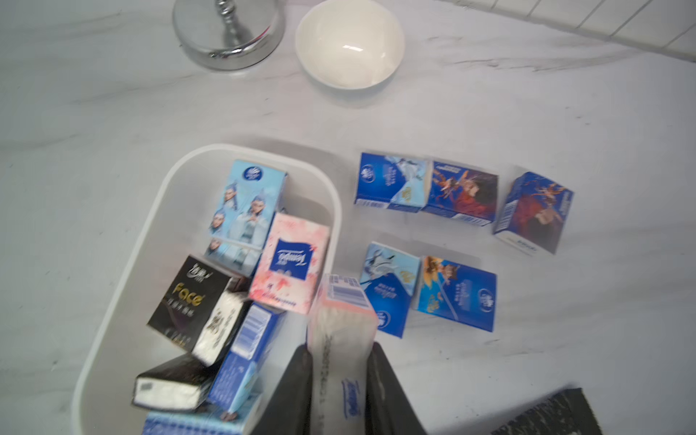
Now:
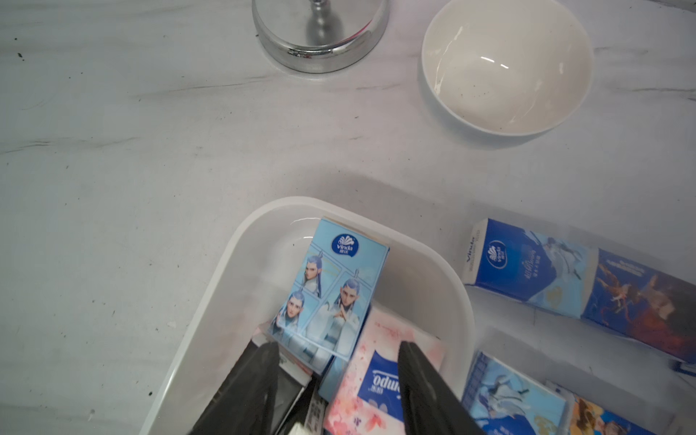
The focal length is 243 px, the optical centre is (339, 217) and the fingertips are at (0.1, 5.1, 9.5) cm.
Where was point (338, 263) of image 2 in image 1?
[248, 186]
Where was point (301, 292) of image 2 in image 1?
[222, 209]
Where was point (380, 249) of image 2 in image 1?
[279, 173]
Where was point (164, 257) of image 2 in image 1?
[113, 226]
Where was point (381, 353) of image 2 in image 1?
[283, 238]
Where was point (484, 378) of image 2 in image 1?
[367, 256]
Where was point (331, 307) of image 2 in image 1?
[245, 215]
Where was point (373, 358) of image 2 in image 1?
[278, 243]
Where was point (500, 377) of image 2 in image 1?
[376, 251]
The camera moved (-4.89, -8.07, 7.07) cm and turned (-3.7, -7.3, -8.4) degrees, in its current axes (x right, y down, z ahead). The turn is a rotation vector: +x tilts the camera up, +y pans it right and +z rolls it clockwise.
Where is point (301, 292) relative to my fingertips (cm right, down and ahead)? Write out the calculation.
Match in image 1: (222, 209)
Lens distortion: small
Without the rotation = (222, 209) rotated by (3.7, 7.3, 8.4) degrees = (261, 180)
Disparity in y = 180 - 292 = -112 px
Pixels from centre = 180 - 217 = -37 px
Depth = (focal length × move down - pixels from centre × move ahead) / disparity = (243 × (-8.07) - (-37) × 7.07) / (-112) = (-1961.01 - (-261.59)) / (-112) = -1699.42 / (-112) = 15.2 cm
Right of the camera ≈ -2.4 cm
Down from the camera ≈ 4.3 cm
From the fingertips = (right, down, depth) - fingertips = (-2.4, 4.3, 15.2) - (0.1, 5.1, 9.5) = (-2.5, -0.8, 5.7) cm
Between the fingers? no
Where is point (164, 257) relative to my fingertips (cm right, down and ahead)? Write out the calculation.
Match in image 1: (113, 226)
Lens distortion: small
Without the rotation = (113, 226) rotated by (3.7, 7.3, 8.4) degrees = (166, 182)
Disparity in y = 182 - 257 = -75 px
Pixels from centre = 182 - 217 = -35 px
Depth = (focal length × move down - pixels from centre × move ahead) / disparity = (243 × (-8.07) - (-35) × 7.07) / (-75) = (-1961.01 - (-247.45)) / (-75) = -1713.56 / (-75) = 22.8 cm
Right of the camera ≈ -16.4 cm
Down from the camera ≈ 3.4 cm
From the fingertips = (right, down, depth) - fingertips = (-16.4, 3.4, 22.8) - (0.1, 5.1, 9.5) = (-16.5, -1.7, 13.3) cm
Between the fingers? no
